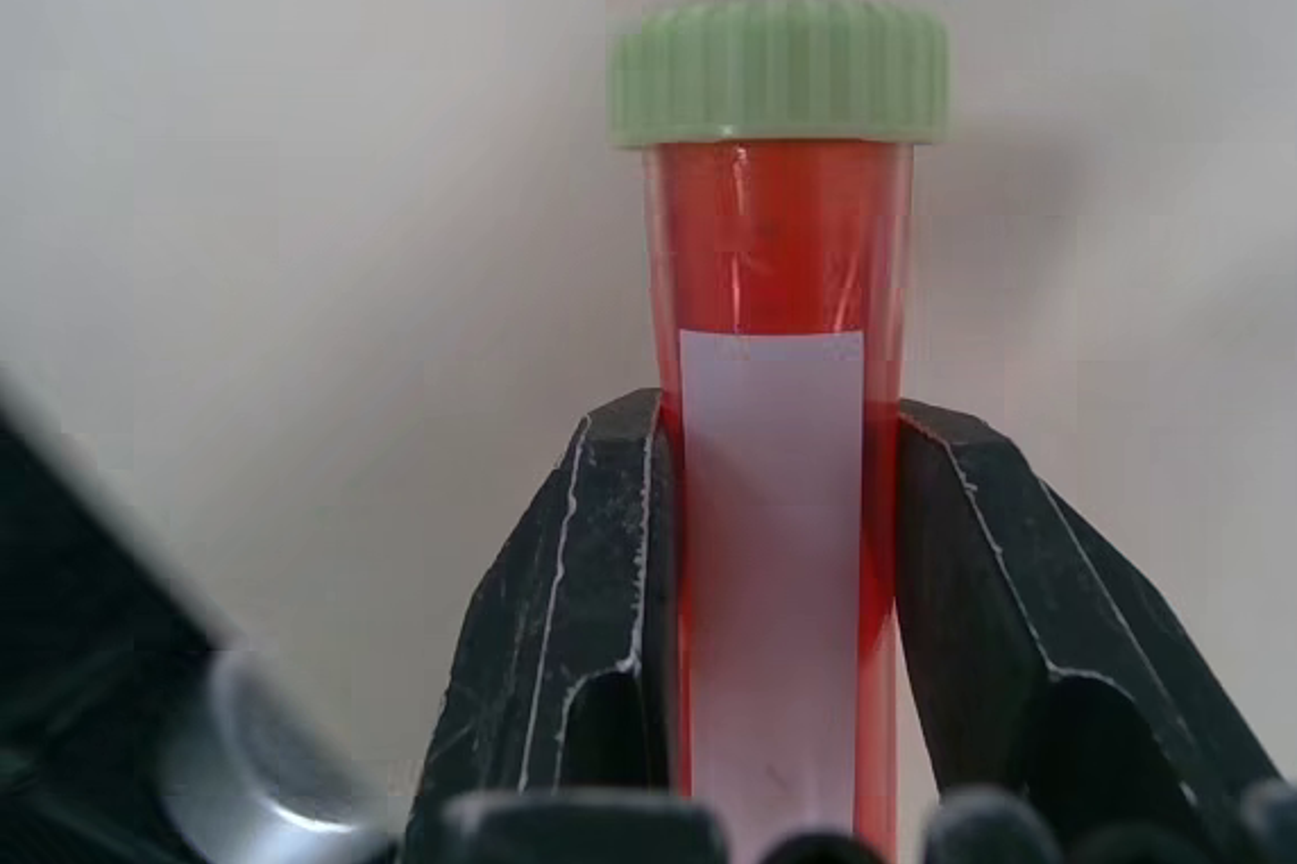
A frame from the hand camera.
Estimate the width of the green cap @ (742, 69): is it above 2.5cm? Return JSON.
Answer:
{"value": false}
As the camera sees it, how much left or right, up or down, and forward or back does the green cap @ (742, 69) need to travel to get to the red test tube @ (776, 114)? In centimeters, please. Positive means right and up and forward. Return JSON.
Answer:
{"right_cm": 0.3, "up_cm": -0.4, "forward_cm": 0.0}
